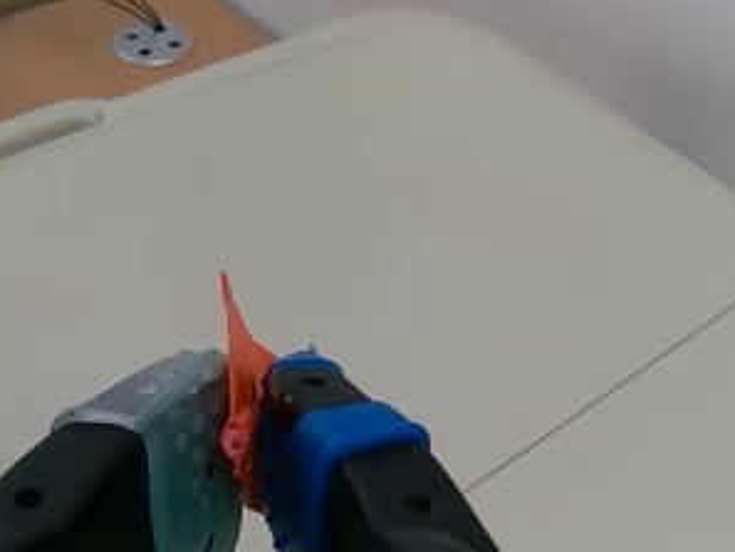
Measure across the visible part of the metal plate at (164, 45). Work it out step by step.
Physical span ≈ 7.1 cm
Edge pixels: (115, 43), (191, 43)
Span in the image = 191 - 115 = 76 px
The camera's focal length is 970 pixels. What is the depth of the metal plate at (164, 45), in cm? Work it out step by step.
Depth = focal length · physical span / span in the image = 970 · 7.1 / 76 = 90.6 cm
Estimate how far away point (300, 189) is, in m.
0.441
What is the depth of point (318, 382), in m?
0.118
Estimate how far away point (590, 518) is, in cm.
33.7
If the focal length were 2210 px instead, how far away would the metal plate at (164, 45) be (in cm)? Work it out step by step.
Depth = focal length · physical span / span in the image = 2210 · 7.1 / 76 = 206.5 cm
